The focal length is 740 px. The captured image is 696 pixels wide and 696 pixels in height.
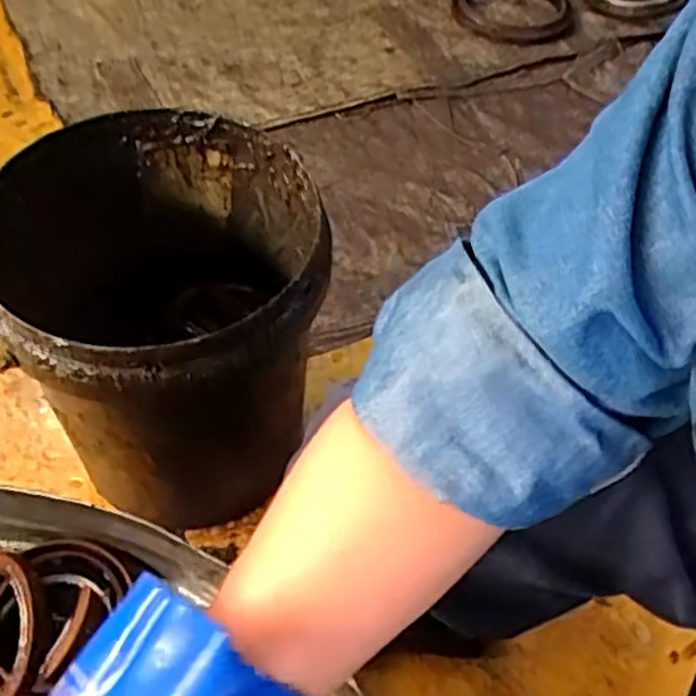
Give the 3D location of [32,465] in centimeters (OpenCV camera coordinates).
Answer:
(-33.8, 12.5, 79.4)

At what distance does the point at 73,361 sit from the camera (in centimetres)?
52.8

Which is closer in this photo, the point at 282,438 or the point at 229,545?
the point at 282,438

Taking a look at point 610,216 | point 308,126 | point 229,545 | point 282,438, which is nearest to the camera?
point 610,216

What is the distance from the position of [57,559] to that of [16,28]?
105.5cm

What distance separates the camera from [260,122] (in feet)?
3.319

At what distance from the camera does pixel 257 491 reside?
744mm

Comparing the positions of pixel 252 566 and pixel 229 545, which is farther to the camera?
pixel 229 545

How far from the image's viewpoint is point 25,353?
54.5cm

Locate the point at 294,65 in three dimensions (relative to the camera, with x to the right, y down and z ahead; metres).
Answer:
(-0.077, -0.406, 1.048)

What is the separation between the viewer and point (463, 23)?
1.212 metres

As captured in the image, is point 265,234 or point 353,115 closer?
point 265,234

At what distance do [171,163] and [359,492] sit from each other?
488 mm

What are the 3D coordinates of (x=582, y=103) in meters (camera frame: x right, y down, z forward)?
(0.378, -0.393, 1.180)

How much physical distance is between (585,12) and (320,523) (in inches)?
52.04

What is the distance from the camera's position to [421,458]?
282mm

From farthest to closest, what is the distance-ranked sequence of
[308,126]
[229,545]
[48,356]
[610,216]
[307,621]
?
[308,126] → [229,545] → [48,356] → [307,621] → [610,216]

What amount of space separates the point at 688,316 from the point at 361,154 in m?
0.813

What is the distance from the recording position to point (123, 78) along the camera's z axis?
3.372ft

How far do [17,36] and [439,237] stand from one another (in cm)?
76.4

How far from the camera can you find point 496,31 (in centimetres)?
123.5

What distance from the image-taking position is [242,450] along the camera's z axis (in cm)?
66.6

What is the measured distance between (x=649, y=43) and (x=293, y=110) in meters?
0.716
